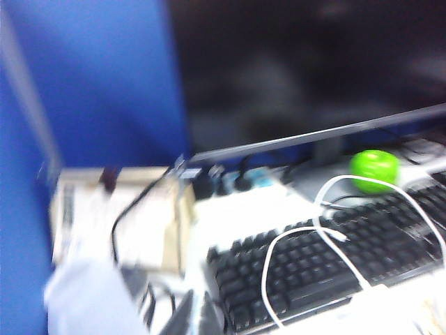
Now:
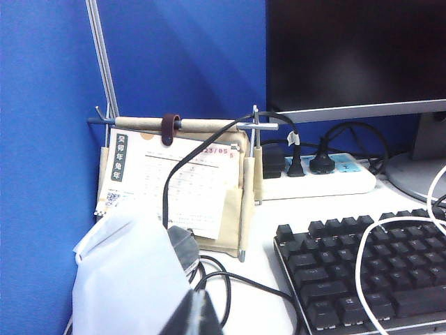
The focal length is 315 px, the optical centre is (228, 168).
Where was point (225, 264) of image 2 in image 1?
[170, 285]
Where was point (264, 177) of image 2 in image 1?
[198, 198]
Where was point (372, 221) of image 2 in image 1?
[276, 235]
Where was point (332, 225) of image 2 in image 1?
[249, 242]
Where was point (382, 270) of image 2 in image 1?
[281, 275]
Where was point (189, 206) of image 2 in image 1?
[135, 243]
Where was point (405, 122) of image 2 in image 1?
hidden
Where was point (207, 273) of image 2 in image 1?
[155, 296]
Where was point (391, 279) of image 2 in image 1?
[286, 282]
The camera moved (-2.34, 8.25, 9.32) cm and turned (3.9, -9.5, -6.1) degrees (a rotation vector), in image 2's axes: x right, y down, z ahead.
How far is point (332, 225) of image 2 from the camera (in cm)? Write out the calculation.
Match in image 1: (249, 242)
Lens distortion: small
With the camera's turn undone = (249, 242) rotated by (-3.9, 9.5, 6.1) degrees = (294, 272)
Shift in y = 272 - 225 = 47 px
Pixels from centre = 272 - 168 = 104 px
Depth = (focal length × move down - pixels from centre × move ahead) / shift = (315 × 8.25 - 104 × 9.32) / 47 = (2598.75 - 969.28) / 47 = 1629.47 / 47 = 34.7 cm
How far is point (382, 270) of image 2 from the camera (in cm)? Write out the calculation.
Match in image 1: (281, 275)
Lens distortion: small
With the camera's turn undone = (281, 275) rotated by (-3.9, 9.5, 6.1) degrees = (325, 313)
Shift in x = 325 - 382 = -57 px
Pixels from centre = 325 - 228 = 97 px
Depth = (focal length × move right - pixels from centre × move ahead) / shift = (315 × (-2.34) - 97 × 9.32) / (-57) = (-737.1 - 904.04) / (-57) = -1641.14 / (-57) = 28.8 cm
